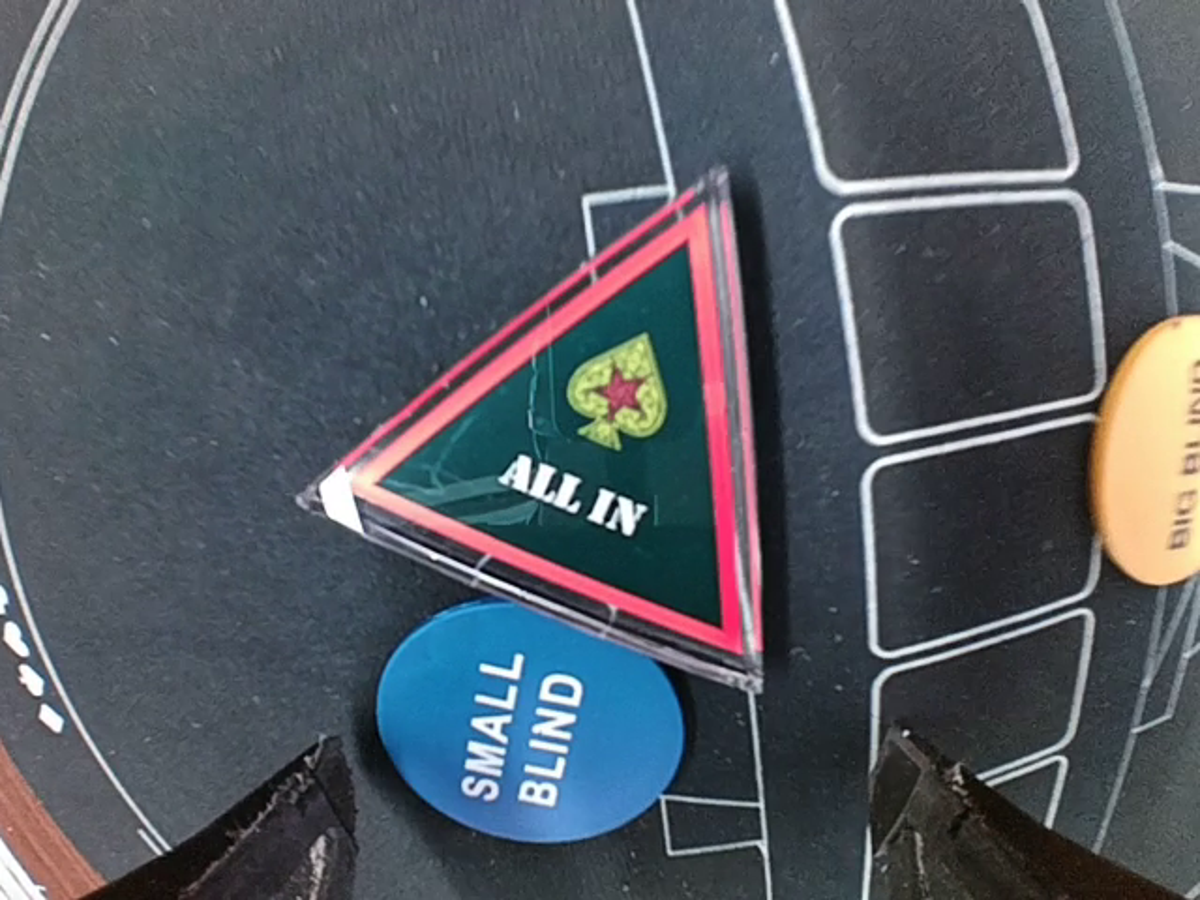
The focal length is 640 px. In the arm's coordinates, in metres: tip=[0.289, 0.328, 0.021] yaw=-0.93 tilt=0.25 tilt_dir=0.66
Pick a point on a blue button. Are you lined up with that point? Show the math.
Blue button: at (531, 730)
Going straight down, the gripper lands at: (619, 782)
Gap right in the picture ≈ -0.014 m
Gap up in the picture ≈ 0.012 m
Picture right, in the arm's axes = (cos(yaw), sin(yaw)) = (cos(-0.93), sin(-0.93)) = (0.598, -0.802)
Picture up, in the arm's axes = (-sin(yaw), cos(yaw)) = (0.802, 0.598)
Move = gap right × picture right + gap up × picture up = -0.014 × (0.598, -0.802) + 0.012 × (0.802, 0.598) = (0.001, 0.018) m
New position = tip + move = (0.289, 0.328) + (0.001, 0.018) = (0.290, 0.346) m
Length of the move = √(0.001² + 0.018²) = 0.018 m
Lined up (within 0.02 m)? 0.018 < 0.02, so yes
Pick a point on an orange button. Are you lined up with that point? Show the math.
Orange button: at (1148, 432)
Going straight down, the gripper lands at: (619, 782)
Gap right in the picture ≈ 0.089 m
Gap up in the picture ≈ 0.056 m
Picture right, in the arm's axes = (cos(yaw), sin(yaw)) = (cos(-0.93), sin(-0.93)) = (0.598, -0.802)
Picture up, in the arm's axes = (-sin(yaw), cos(yaw)) = (0.802, 0.598)
Move = gap right × picture right + gap up × picture up = 0.089 × (0.598, -0.802) + 0.056 × (0.802, 0.598) = (0.098, -0.038) m
New position = tip + move = (0.289, 0.328) + (0.098, -0.038) = (0.387, 0.290) m
Length of the move = √(0.098² + (-0.038)²) = 0.105 m
Lined up (within 0.02 m)? 0.105 ≥ 0.02, so no
